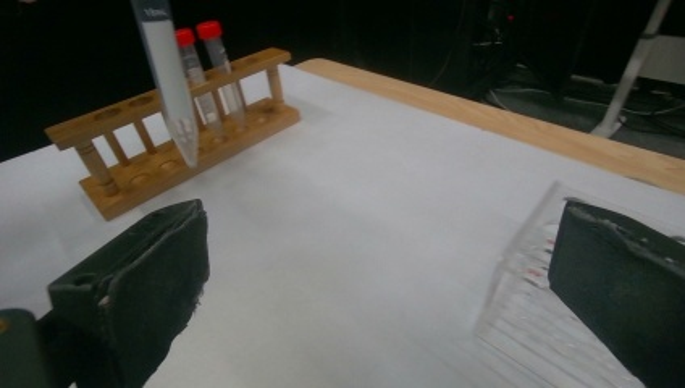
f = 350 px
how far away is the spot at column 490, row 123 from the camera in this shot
17.5 in

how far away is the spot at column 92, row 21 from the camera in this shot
34.7 in

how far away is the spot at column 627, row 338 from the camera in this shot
2.8 in

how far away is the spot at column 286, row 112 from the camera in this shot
17.1 in

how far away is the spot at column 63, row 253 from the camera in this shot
11.7 in

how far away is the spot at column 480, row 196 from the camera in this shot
12.3 in

